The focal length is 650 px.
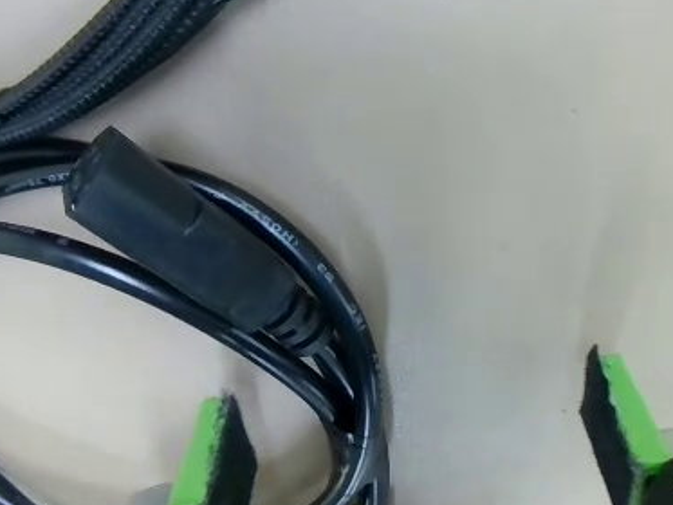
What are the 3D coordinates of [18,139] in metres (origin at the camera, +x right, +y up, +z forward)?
(-0.070, 0.024, 0.131)

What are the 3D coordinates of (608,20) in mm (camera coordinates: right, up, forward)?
(53, 47, 117)

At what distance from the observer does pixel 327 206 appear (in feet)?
0.465

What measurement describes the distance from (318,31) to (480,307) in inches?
2.84

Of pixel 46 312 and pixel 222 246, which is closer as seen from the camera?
pixel 222 246

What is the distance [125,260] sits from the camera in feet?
0.423

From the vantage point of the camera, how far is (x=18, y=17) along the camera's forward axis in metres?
0.129

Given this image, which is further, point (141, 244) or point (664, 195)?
point (664, 195)

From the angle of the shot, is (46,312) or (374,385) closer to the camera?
(374,385)

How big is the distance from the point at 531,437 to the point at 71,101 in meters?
0.139

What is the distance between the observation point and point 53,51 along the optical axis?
0.435 ft

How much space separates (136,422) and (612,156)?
0.144 metres

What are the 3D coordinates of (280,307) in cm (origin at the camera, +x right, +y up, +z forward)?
(-1.1, -1.1, 12.6)

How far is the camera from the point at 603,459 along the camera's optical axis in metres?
0.126

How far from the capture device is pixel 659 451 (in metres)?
0.105

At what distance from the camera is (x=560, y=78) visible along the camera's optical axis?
0.406 feet

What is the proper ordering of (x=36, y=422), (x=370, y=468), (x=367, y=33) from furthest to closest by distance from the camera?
(x=36, y=422) → (x=370, y=468) → (x=367, y=33)

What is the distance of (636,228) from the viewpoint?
0.136m

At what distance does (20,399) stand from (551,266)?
15.6cm

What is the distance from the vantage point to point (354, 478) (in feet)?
0.497

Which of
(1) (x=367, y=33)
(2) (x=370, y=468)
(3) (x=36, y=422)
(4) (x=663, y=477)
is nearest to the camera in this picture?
(4) (x=663, y=477)

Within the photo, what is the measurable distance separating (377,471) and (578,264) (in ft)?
0.229

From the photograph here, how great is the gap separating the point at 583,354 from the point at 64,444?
0.154 metres
